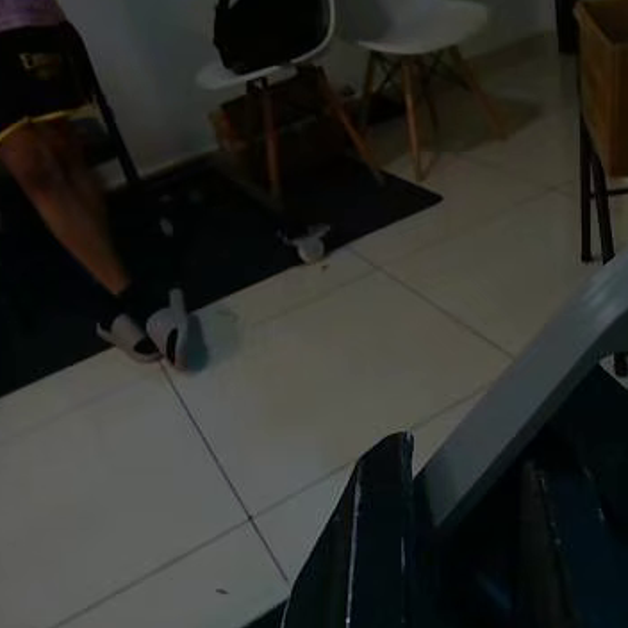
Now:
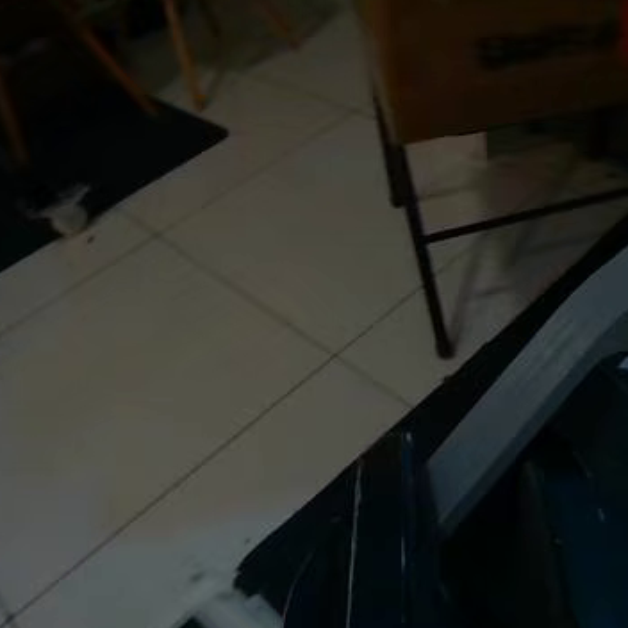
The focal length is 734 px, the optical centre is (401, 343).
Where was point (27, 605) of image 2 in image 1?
[263, 511]
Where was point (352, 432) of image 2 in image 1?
hidden
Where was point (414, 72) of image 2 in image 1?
out of view
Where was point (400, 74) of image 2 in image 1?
[621, 121]
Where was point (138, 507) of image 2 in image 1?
[354, 456]
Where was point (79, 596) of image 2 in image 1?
[304, 511]
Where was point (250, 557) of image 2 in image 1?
hidden
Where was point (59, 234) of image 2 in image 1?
[302, 261]
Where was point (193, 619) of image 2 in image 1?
hidden
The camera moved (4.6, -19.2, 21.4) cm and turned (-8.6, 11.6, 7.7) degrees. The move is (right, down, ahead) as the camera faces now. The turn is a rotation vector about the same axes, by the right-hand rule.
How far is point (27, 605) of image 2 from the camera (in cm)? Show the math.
In image 1: (263, 511)
Lens distortion: small
Without the rotation = (263, 511) rotated by (8.6, -11.6, -7.7) degrees = (124, 432)
Disparity in y = 432 - 605 = -173 px
Pixels from centre = 432 - 343 = 89 px
Depth = (focal length × move down - pixels from centre × move ahead) / disparity = (734 × (-19.2) - 89 × 21.4) / (-173) = (-14092.8 - 1904.6) / (-173) = -15997.4 / (-173) = 92.5 cm
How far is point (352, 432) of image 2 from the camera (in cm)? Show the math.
In image 1: hidden, so can't triangulate
Depth by eye ≈ 101.7 cm
